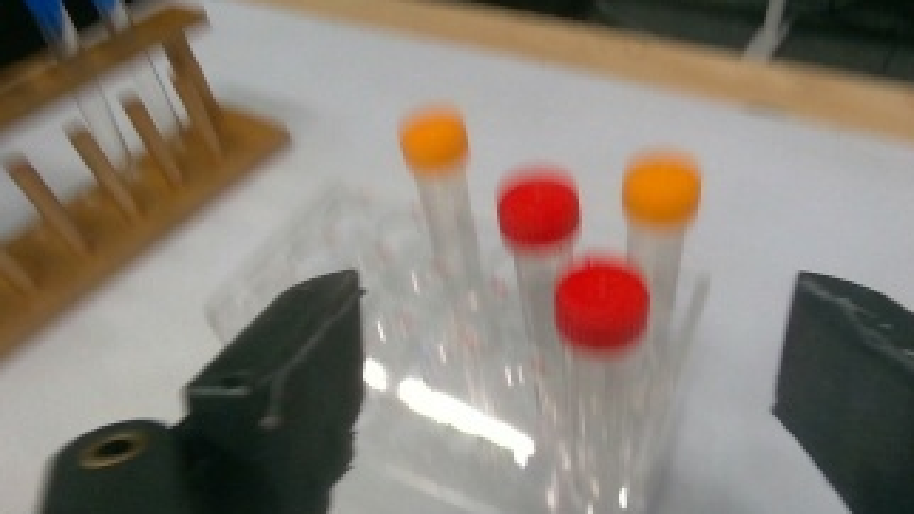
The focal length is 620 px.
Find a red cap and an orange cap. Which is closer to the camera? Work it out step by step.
Red cap: pixel (600, 288), depth: about 13.3 cm
Orange cap: pixel (662, 186), depth: about 16.2 cm
Compare the depths: 13.3 < 16.2
Answer: red cap
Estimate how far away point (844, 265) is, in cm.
29.6
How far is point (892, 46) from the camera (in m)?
1.594
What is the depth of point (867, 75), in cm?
151.9
